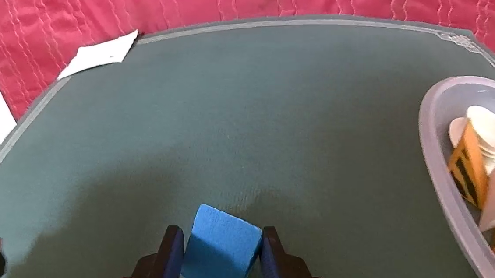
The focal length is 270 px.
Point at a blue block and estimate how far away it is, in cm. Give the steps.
Pixel: (224, 244)
Endpoints: (188, 239), (251, 266)
Size in the image = sqrt((251 - 188)**2 + (266 - 239)**2) = 69 px
True size ~ 3.0 cm
Distance = focal length * true size / size in the image = 270 * 3.0 / 69 = 11.7 cm
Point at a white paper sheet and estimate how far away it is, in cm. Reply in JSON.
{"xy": [112, 51], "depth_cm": 41.4}
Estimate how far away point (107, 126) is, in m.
0.262
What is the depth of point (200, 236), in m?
0.114
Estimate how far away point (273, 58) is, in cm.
28.8
